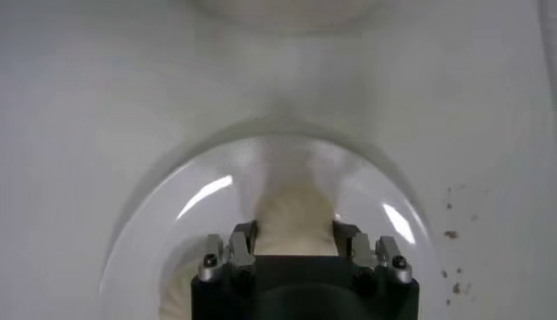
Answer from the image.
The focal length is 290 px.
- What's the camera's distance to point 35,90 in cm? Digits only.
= 27.0
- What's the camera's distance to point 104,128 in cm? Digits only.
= 27.3
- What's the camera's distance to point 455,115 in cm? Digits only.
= 31.1
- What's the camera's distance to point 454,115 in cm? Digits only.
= 31.1
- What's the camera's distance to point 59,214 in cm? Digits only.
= 26.4
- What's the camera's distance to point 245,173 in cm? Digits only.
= 26.9
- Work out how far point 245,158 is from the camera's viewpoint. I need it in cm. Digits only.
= 26.5
